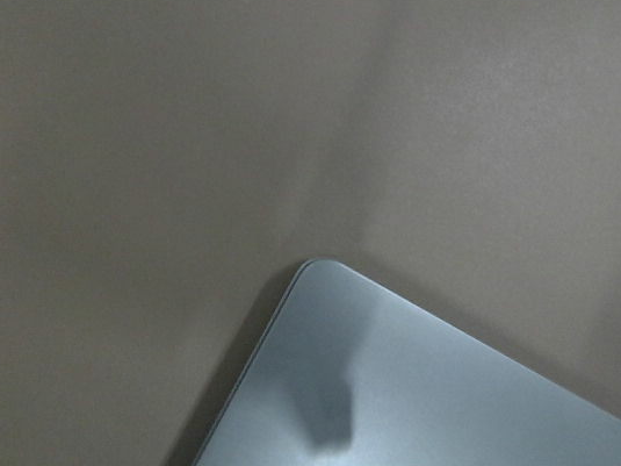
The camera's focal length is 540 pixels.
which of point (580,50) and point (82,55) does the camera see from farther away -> Point (580,50).
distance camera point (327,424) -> Roughly 18.7cm.
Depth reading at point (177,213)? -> Roughly 18.2cm.
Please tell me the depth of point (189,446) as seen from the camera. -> Roughly 18.5cm.
